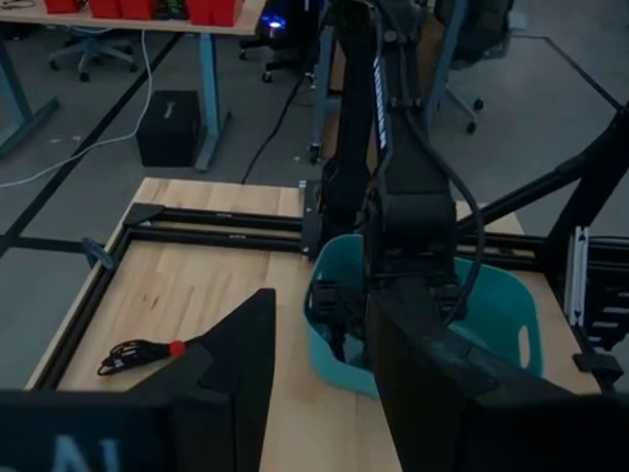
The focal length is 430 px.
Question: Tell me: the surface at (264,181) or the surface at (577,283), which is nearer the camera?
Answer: Between the surface at (577,283) and the surface at (264,181), the nearer to the camera turns out to be the surface at (577,283).

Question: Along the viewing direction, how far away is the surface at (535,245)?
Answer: Looking through the camera, the surface at (535,245) is about 0.78 metres away.

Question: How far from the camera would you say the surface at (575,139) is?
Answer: The distance between the lens and the surface at (575,139) is 3.07 metres.

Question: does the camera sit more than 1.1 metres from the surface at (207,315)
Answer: no

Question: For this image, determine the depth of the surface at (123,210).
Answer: The distance between the camera and the surface at (123,210) comes out to 2.15 metres.

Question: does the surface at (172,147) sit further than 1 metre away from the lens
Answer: yes

